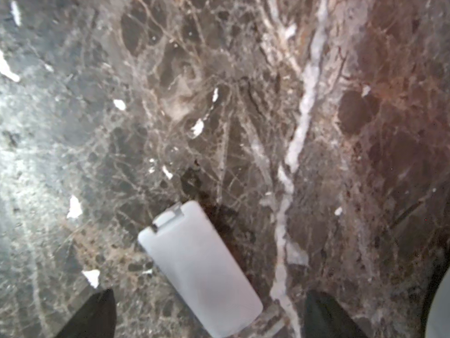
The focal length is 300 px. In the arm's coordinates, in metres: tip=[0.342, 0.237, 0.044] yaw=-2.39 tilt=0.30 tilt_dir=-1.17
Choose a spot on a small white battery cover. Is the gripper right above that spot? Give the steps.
Small white battery cover: pixel (182, 242)
Going straight down, the gripper lands at: (198, 266)
Error right in the image: about -0.005 m
Error up in the image: about 0.010 m
Image right, in the arm's axes = (cos(yaw), sin(yaw)) = (cos(-2.39), sin(-2.39)) = (-0.731, -0.683)
Image up, in the arm's axes = (-sin(yaw), cos(yaw)) = (0.683, -0.731)
Move = error right * image right + error up * image up = -0.005 * (-0.731, -0.683) + 0.010 * (0.683, -0.731) = (0.010, -0.004) m
Goal = tip + move = (0.342, 0.237) + (0.010, -0.004) = (0.352, 0.233) m
Distance to move = sqrt(0.010^2 + (-0.004)^2) = 0.011 m
Lined up (within 0.02 m)? 0.011 < 0.02, so yes
